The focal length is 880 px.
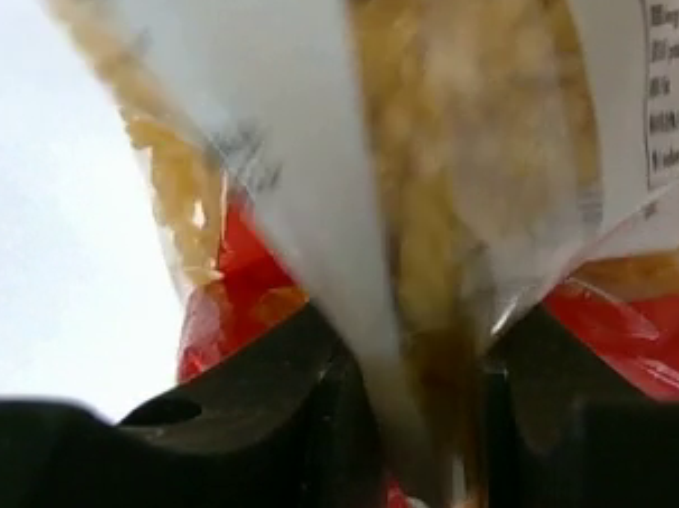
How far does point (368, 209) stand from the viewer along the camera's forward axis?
4.68 inches

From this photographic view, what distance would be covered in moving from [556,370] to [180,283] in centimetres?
16.6

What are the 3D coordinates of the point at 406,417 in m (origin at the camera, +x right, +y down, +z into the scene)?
(0.009, 0.021, 0.118)

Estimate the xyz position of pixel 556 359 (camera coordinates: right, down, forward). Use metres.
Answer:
(0.022, 0.011, 0.089)

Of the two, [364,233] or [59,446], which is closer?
[59,446]

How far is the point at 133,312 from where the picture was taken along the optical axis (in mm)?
249

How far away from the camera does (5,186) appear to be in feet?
0.744

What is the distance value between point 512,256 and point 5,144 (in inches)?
5.75

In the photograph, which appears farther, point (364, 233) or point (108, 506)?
point (364, 233)

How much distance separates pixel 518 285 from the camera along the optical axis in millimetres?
112

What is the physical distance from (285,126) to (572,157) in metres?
0.040

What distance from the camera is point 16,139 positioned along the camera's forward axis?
218 mm

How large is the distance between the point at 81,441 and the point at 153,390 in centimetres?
23.1

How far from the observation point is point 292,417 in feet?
0.242

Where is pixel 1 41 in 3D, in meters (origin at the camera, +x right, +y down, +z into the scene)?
(-0.075, -0.048, 0.203)

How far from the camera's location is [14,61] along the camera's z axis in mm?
206

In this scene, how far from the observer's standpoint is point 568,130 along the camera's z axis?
0.120 meters

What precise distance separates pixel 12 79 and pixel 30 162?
0.022 metres

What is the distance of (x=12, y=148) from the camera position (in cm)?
22.0

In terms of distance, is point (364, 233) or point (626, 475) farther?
point (364, 233)
